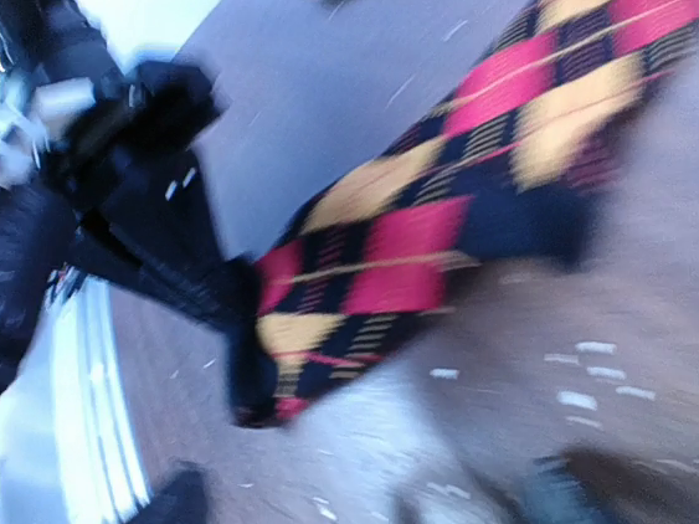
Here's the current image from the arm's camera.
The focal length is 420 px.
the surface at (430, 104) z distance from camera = 17.8 cm
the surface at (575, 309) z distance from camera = 10.9 cm
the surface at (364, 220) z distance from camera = 16.3 cm
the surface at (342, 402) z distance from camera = 14.5 cm
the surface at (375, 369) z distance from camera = 14.3 cm
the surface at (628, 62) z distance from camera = 11.7 cm
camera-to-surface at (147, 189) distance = 12.9 cm
